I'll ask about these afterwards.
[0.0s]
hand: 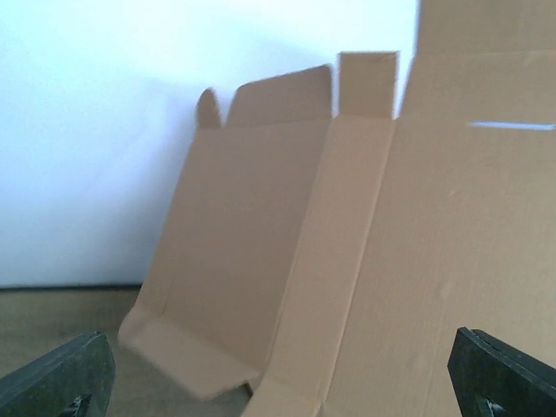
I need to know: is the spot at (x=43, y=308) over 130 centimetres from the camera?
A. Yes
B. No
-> B
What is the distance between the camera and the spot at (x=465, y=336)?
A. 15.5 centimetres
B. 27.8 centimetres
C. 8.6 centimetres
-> C
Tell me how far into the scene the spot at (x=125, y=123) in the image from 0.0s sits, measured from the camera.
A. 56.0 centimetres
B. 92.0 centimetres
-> A
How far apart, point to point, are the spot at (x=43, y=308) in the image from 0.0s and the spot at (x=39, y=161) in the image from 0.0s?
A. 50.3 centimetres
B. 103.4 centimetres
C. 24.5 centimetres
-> C
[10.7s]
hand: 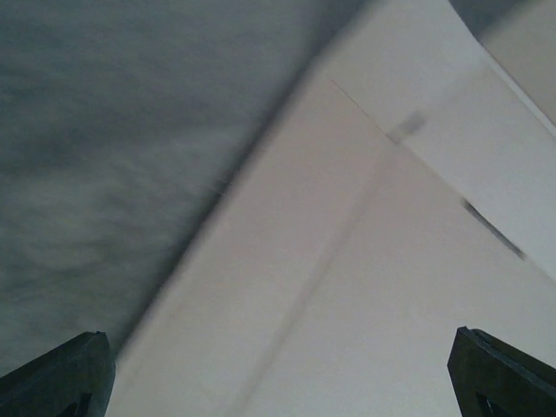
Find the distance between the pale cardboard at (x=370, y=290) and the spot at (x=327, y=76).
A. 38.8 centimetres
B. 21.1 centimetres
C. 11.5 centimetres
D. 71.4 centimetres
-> C
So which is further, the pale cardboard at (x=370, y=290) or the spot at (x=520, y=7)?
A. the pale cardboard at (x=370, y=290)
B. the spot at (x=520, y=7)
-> B
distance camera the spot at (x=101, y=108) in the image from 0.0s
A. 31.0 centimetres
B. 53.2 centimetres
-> B
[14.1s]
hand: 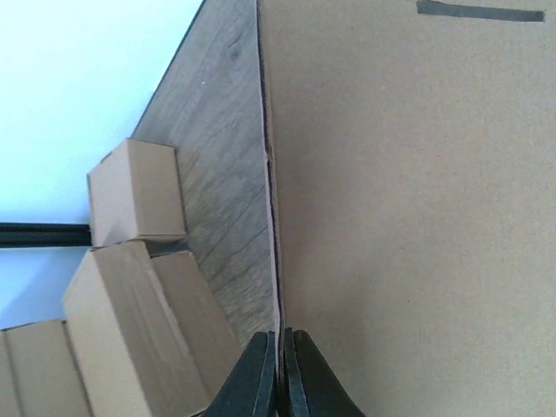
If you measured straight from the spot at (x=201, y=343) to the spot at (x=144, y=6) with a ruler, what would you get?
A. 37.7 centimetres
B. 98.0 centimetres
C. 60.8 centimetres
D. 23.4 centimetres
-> A
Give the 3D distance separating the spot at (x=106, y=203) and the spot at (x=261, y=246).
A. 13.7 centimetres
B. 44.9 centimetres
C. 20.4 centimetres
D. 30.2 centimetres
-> C
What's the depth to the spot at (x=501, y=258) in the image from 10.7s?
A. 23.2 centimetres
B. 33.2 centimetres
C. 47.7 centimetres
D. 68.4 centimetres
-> A
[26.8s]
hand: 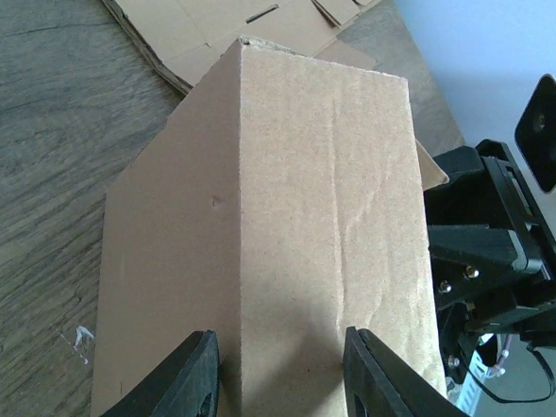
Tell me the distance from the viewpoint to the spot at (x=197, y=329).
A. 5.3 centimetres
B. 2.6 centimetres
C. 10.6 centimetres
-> C
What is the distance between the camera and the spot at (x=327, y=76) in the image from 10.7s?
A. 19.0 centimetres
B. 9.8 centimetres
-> A
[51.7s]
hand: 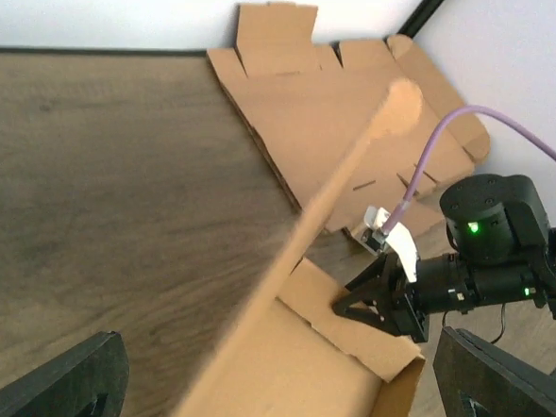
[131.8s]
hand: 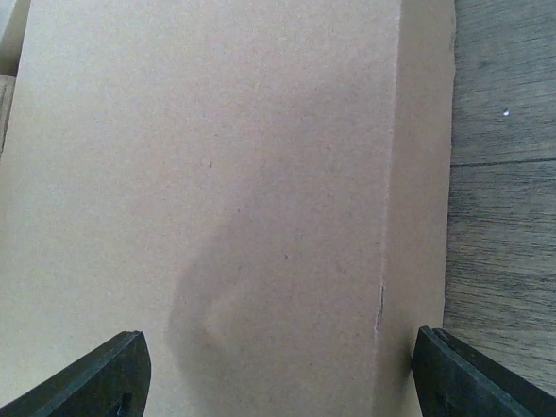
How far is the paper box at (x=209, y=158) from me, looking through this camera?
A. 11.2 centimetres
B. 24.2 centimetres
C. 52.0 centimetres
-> A
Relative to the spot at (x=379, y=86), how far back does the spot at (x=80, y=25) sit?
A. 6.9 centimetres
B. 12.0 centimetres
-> A
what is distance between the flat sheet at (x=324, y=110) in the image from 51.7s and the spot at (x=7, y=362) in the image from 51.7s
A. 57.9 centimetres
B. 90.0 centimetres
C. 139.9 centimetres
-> A
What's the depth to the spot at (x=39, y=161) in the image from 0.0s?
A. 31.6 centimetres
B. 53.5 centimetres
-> B
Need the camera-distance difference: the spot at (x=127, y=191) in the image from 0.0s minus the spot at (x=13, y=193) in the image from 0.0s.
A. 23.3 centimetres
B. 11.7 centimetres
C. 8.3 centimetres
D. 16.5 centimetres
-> C
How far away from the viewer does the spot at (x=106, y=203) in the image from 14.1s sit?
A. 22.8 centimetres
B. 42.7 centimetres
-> B
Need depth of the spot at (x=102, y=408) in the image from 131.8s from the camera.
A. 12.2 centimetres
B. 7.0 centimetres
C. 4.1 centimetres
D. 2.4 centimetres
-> B
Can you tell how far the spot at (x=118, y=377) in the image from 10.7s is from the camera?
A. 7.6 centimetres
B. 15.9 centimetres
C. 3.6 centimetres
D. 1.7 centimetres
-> B
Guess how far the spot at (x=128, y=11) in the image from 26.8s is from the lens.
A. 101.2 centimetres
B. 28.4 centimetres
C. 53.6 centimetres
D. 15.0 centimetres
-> B
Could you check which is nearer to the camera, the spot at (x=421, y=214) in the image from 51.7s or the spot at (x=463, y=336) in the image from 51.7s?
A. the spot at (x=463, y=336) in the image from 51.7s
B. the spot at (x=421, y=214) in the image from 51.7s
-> A
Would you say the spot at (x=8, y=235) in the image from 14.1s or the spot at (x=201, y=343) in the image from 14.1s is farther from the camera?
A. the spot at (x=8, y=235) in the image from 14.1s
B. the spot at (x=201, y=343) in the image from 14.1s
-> A
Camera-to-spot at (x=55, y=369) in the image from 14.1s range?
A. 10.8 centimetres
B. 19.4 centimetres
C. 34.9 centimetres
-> C
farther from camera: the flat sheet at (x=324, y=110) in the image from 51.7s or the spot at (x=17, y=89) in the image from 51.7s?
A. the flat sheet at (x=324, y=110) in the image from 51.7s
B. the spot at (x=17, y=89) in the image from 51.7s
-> A
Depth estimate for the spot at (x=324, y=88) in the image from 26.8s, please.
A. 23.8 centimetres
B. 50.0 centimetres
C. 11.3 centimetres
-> C
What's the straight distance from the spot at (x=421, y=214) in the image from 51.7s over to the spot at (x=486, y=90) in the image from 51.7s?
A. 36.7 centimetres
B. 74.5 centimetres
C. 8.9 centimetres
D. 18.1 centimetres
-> A
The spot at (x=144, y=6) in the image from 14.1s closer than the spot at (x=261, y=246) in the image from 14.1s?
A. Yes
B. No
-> B
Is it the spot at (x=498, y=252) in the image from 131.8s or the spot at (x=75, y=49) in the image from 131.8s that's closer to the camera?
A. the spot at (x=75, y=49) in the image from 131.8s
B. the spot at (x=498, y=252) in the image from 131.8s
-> B
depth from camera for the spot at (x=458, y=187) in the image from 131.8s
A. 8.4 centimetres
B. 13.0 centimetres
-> B
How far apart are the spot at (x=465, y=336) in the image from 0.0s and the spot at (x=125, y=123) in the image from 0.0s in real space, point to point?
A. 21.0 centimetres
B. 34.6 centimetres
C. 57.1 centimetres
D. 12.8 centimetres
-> C
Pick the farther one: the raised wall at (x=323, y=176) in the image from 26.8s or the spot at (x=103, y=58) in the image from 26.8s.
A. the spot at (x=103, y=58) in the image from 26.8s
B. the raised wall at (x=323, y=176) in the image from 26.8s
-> A
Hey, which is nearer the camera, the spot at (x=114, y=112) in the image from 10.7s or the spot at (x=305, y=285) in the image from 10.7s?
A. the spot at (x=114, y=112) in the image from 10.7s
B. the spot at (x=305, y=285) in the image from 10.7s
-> A
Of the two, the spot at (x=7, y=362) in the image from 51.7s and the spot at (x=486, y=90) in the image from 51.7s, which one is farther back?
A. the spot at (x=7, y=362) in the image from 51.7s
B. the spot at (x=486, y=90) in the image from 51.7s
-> B
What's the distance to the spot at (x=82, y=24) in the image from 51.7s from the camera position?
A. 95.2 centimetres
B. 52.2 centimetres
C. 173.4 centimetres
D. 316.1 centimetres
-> B
